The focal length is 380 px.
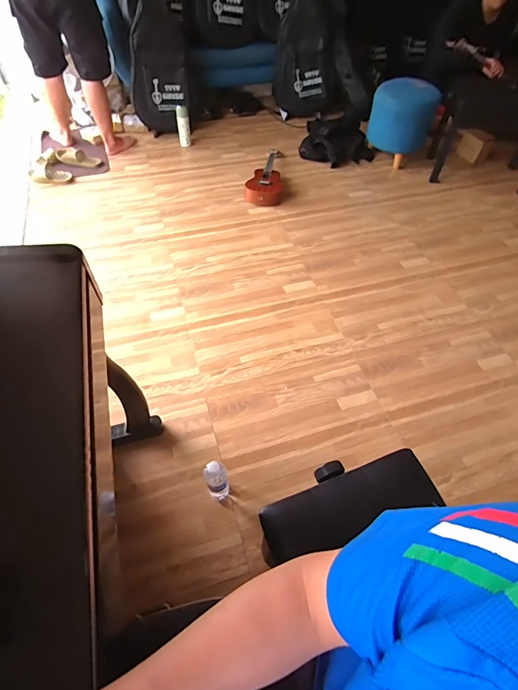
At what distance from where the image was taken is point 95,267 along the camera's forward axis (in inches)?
69.09

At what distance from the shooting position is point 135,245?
1.903 m

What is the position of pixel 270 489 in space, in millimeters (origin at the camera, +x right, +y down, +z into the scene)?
(36, 461, 1201)

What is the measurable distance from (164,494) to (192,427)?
0.234 m

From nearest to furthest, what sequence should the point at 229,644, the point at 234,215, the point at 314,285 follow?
the point at 229,644, the point at 314,285, the point at 234,215

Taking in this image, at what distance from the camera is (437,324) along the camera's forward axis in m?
1.555

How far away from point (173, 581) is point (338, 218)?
5.678ft

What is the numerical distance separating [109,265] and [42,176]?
34.02 inches

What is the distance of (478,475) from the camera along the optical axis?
1216 millimetres

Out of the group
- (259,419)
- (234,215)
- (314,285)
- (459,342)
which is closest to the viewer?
(259,419)

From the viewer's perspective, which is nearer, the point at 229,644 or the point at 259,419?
the point at 229,644

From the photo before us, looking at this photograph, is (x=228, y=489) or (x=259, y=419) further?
(x=259, y=419)

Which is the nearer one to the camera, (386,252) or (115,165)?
(386,252)

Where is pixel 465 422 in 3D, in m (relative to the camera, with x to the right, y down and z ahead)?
(0.726, 0.273, 1.328)

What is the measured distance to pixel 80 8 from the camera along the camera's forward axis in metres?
1.818

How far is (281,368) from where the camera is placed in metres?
1.464

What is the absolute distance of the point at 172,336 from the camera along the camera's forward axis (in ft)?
5.011

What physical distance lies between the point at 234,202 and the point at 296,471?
57.39 inches

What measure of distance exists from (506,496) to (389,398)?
1.495 feet

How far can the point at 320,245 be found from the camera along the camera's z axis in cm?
184.8

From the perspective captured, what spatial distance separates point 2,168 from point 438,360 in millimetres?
2550

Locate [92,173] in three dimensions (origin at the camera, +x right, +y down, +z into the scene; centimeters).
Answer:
(-98.3, -101.6, 222.4)

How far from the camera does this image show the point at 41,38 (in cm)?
198.8
